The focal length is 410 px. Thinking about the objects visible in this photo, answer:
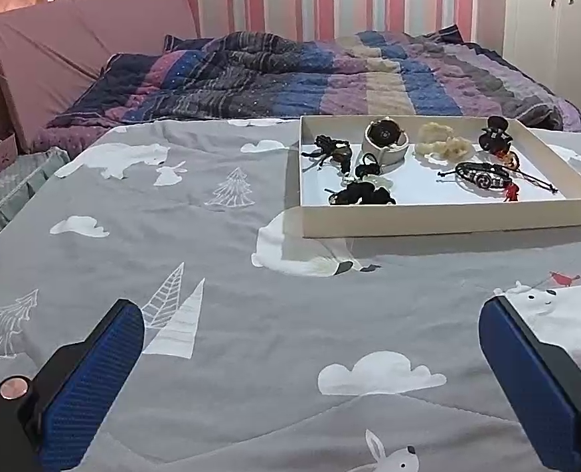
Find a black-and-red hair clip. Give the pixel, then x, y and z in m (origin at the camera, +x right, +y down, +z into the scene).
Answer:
[495,136], at (0.277, -0.129, 0.493)

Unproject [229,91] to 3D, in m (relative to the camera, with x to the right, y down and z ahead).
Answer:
(-0.250, -0.572, 1.564)

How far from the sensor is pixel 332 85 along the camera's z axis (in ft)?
5.09

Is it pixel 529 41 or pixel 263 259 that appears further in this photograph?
pixel 529 41

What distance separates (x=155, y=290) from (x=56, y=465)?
0.27 m

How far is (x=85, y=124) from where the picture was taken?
1392 millimetres

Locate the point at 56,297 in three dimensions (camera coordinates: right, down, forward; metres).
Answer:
(-0.199, 0.057, 0.308)

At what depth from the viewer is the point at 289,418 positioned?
0.23 meters

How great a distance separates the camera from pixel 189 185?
46.3 cm

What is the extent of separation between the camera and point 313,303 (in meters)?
0.31

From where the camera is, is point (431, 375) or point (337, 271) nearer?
point (431, 375)

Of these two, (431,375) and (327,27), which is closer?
(431,375)

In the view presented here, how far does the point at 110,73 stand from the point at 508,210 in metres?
1.82

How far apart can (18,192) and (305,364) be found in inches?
49.21

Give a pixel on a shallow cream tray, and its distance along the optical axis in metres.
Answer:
[447, 218], 0.357 metres

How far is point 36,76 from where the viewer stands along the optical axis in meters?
1.36

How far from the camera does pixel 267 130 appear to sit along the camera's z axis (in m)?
0.59

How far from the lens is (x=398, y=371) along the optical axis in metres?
0.25

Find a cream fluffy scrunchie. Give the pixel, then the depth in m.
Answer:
[443,145], 0.478 m

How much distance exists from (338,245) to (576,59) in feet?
9.04

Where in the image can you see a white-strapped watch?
(386,140)
